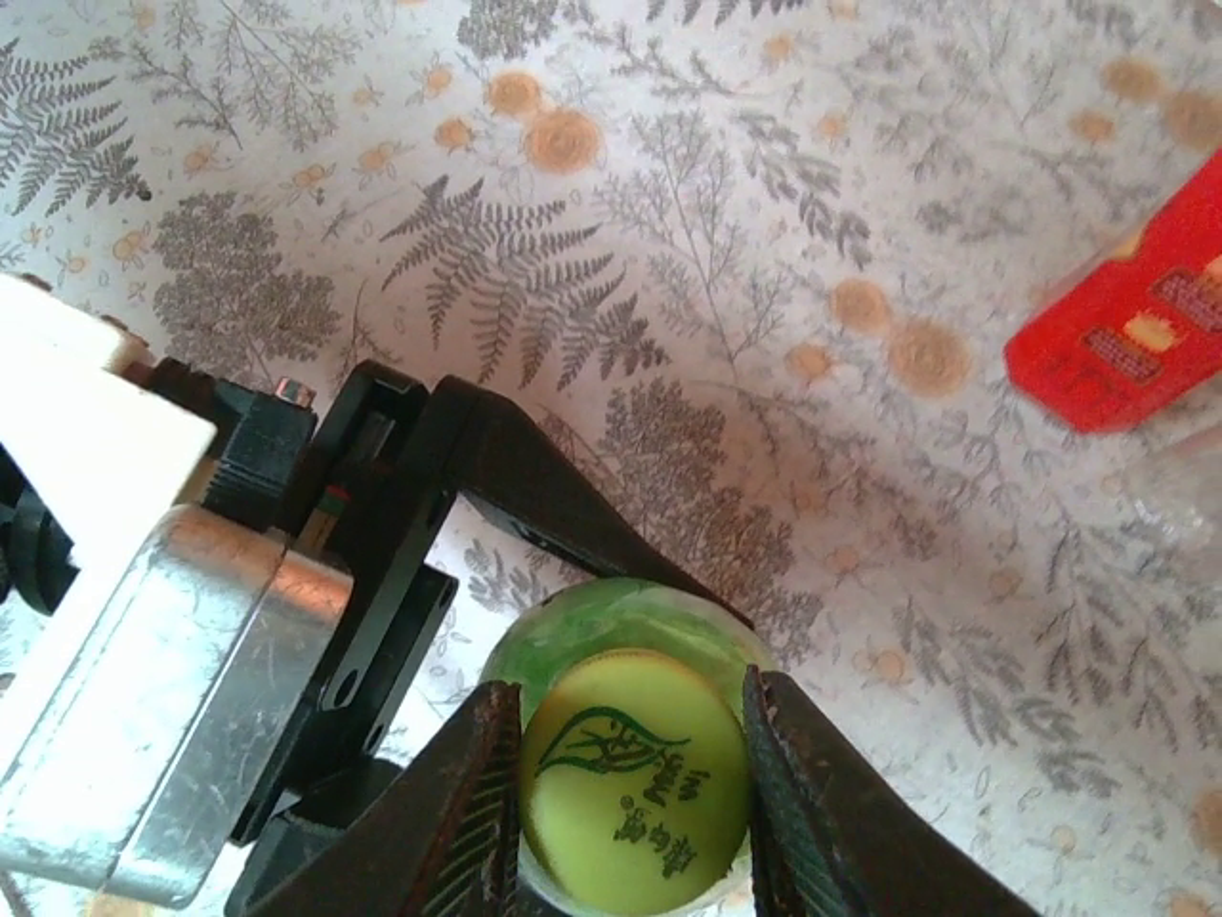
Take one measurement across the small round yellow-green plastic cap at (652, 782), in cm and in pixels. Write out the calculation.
Real size: about 2.7 cm
Edge pixels: (520, 782), (747, 782)
Size in the image = 747 - 520 = 227 px
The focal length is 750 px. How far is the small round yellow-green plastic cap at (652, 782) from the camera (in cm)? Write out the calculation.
Depth = focal length * real size / size in the image = 750 * 2.7 / 227 = 8.9 cm
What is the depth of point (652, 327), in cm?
35.4
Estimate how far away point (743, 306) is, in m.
0.356
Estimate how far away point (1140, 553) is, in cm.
31.6
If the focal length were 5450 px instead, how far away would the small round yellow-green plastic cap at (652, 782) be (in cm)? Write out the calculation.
Depth = focal length * real size / size in the image = 5450 * 2.7 / 227 = 64.8 cm
